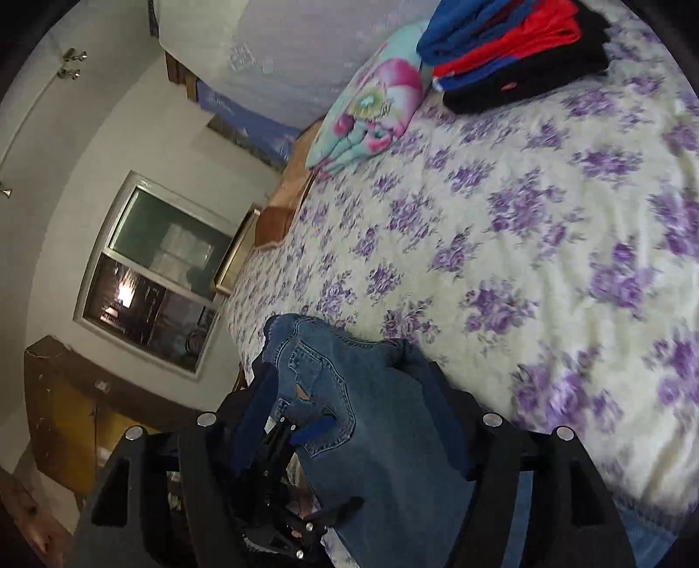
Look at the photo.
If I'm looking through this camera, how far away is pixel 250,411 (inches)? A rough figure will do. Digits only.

3

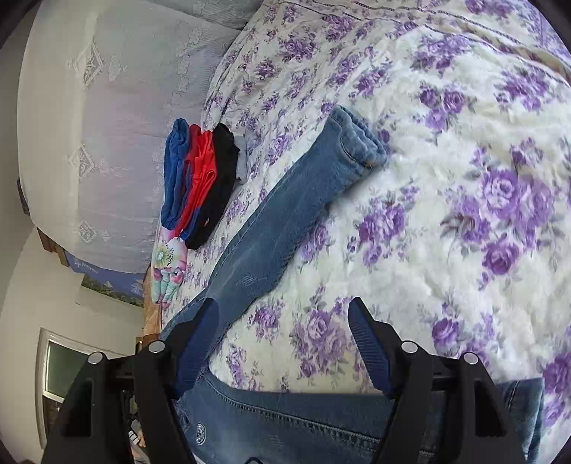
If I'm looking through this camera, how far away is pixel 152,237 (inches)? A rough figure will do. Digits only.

43

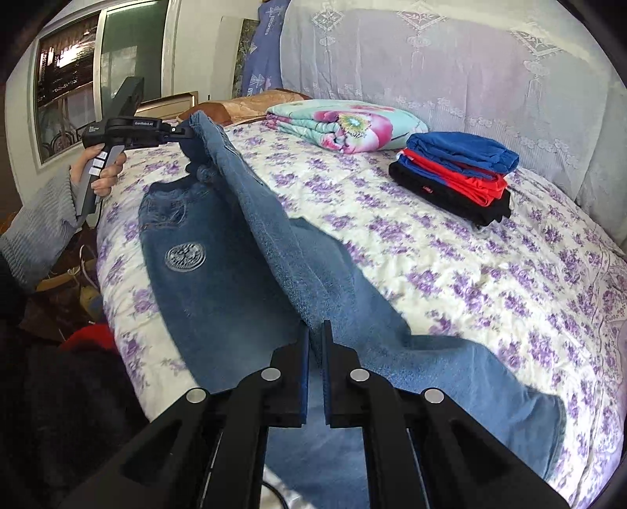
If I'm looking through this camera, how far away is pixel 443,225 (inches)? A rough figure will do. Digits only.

15

